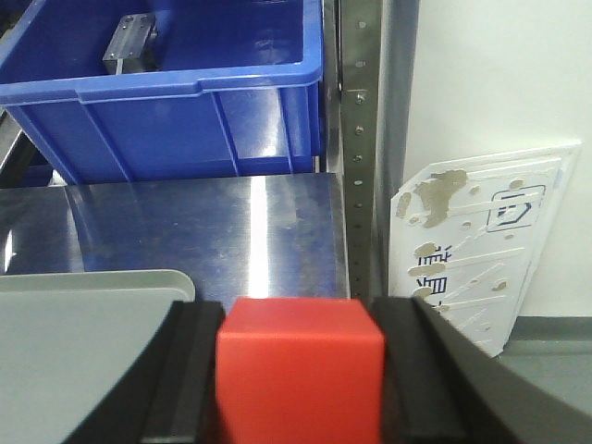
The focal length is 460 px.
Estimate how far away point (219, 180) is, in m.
0.55
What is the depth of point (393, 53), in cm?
74.6
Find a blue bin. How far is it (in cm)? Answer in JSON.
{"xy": [228, 106], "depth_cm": 48.3}
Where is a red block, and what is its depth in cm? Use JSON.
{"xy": [301, 360], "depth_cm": 9.2}
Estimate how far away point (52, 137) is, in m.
0.52
